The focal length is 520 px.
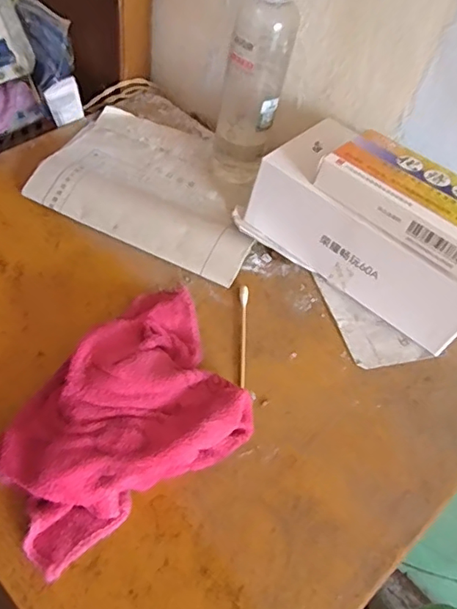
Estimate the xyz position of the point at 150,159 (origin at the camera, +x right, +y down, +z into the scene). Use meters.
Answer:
(-0.071, -0.126, 0.468)

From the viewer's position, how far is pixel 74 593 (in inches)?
9.92

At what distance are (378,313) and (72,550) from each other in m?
0.270

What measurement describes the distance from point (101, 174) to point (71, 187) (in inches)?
1.23

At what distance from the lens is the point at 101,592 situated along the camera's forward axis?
25.5 cm

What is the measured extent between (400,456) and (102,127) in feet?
1.241

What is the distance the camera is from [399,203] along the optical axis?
0.349m

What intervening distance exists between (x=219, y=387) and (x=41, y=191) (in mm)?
226

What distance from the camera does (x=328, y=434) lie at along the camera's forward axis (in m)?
0.334

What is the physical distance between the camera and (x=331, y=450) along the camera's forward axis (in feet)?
1.073

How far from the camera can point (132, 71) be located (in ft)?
1.694

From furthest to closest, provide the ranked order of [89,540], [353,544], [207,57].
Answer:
[207,57]
[353,544]
[89,540]

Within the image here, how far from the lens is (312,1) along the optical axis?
40.8cm

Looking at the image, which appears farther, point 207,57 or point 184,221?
point 207,57

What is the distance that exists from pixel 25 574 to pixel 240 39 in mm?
373

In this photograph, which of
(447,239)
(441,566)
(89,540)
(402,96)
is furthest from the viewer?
(441,566)

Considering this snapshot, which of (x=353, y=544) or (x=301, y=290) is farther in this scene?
(x=301, y=290)

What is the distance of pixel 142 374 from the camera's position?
298mm

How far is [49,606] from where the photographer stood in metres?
0.246

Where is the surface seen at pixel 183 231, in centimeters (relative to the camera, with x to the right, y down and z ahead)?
(-3.6, -5.5, 40.8)

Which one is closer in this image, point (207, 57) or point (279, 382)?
point (279, 382)

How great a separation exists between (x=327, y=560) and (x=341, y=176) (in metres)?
0.243

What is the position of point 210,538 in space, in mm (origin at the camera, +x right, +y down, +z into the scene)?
(-10, 134, 282)
